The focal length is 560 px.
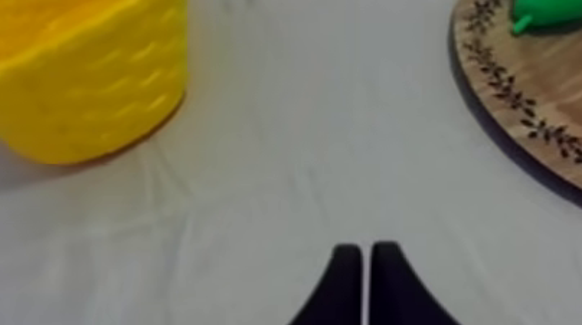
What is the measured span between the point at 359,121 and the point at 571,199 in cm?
15.1

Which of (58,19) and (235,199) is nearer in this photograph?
(235,199)

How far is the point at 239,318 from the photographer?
307 millimetres

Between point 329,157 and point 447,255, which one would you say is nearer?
point 447,255

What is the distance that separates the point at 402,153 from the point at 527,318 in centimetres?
13.5

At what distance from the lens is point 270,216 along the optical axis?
0.346 meters

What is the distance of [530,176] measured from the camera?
32.7 cm

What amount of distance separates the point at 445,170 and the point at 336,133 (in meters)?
0.079

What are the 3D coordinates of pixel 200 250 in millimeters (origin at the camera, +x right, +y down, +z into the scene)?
(-56, 54, 339)

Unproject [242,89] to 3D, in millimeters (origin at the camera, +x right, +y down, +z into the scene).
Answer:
(-37, -55, 419)

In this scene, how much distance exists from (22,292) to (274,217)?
0.183 meters

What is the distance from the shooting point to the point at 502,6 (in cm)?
41.4

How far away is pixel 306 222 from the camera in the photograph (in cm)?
33.9

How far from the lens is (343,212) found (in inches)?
13.33

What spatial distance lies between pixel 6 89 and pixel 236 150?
162 mm

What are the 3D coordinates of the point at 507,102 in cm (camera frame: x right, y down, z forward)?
(14.4, -4.0, 35.2)

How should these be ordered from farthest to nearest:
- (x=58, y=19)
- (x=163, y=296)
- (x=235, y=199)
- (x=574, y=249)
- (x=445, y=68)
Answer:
(x=58, y=19) → (x=445, y=68) → (x=235, y=199) → (x=163, y=296) → (x=574, y=249)

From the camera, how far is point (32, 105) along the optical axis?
12.80 inches

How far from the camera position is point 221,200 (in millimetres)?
360

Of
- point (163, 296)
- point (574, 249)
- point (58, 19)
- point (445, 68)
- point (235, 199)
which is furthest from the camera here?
point (58, 19)

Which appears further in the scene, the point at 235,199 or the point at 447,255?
the point at 235,199

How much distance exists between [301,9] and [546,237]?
0.281 meters

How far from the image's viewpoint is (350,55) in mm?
420
